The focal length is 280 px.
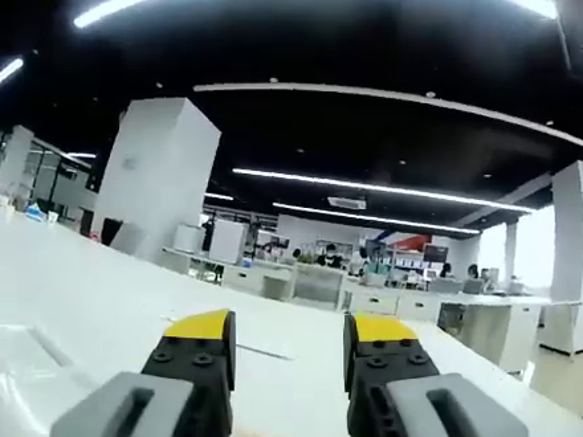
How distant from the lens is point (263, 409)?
0.891 feet

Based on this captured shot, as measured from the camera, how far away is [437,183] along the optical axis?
429.8 centimetres

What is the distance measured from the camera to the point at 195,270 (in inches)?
122.63

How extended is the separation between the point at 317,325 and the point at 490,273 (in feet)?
17.795

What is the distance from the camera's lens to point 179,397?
56mm

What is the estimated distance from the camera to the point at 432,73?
7.138ft

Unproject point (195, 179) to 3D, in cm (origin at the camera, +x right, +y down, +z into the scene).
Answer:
(-129.2, -51.2, 358.5)

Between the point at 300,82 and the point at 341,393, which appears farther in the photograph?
the point at 300,82

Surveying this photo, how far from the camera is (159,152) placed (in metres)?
3.002

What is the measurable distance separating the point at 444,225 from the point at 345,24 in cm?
434.2

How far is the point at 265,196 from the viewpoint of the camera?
5.031 metres

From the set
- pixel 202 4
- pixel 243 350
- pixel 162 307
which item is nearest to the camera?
pixel 243 350

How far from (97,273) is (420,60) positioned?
109.08 inches

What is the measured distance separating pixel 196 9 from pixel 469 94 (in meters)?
2.824

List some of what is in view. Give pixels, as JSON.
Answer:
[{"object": "clear moulded plastic form", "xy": [15, 367]}]

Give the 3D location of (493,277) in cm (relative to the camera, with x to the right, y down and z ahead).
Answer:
(402.9, 128.0, 445.5)

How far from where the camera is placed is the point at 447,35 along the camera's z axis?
169.5 centimetres
